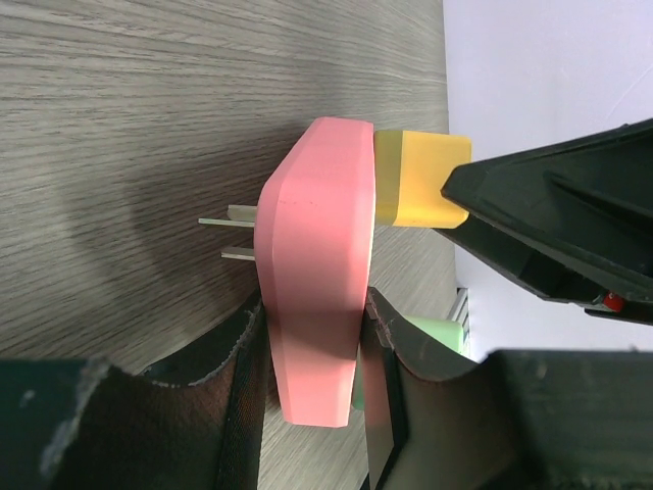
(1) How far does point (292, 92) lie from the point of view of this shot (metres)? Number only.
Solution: 0.203
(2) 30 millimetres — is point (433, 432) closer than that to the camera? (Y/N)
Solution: N
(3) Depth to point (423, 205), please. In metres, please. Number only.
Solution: 0.177
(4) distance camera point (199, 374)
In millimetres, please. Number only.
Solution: 74
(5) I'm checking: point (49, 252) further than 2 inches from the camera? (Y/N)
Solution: Y
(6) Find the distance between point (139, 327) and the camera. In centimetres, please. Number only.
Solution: 12.8
